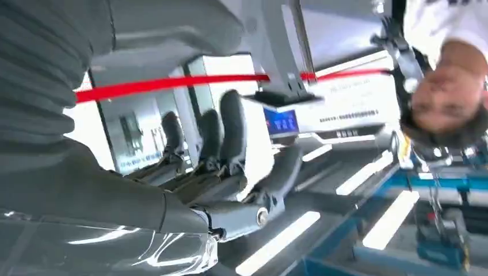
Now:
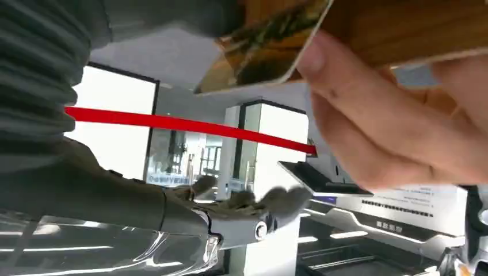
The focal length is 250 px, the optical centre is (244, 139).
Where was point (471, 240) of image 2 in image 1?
[402, 108]
